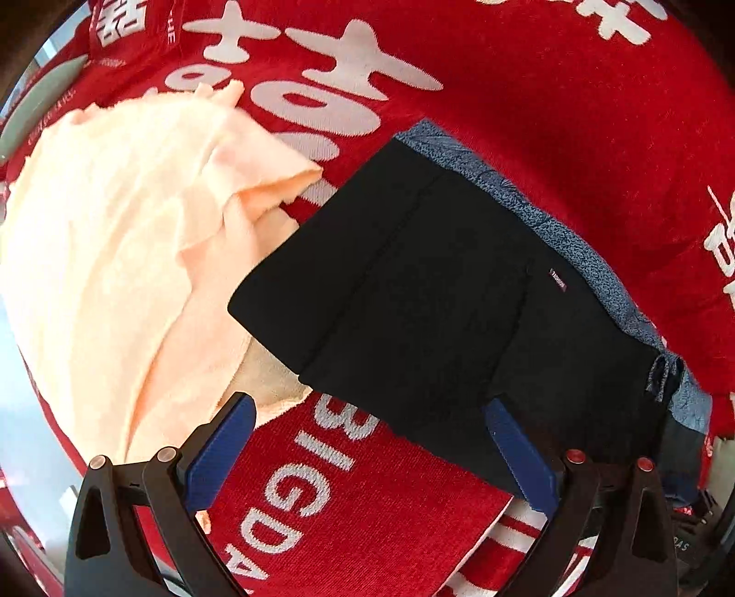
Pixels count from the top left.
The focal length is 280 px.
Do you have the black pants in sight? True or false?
True
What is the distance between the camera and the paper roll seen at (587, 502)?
Not in this picture
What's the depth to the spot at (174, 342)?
Roughly 13.1 centimetres
